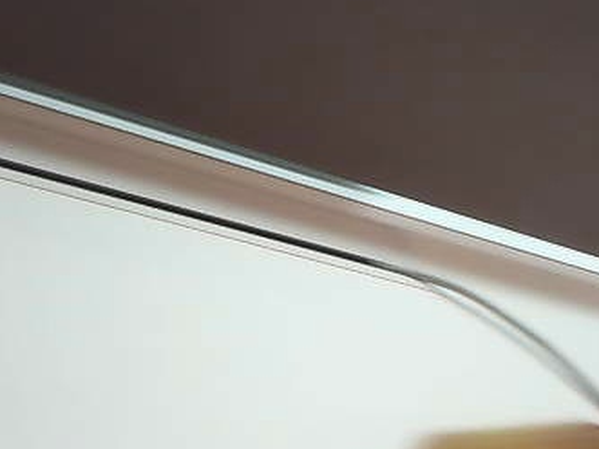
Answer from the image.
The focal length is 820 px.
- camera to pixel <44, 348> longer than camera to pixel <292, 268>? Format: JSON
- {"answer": false}
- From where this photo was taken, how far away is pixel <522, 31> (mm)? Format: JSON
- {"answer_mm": 707}
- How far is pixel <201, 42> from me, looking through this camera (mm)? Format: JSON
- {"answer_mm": 686}
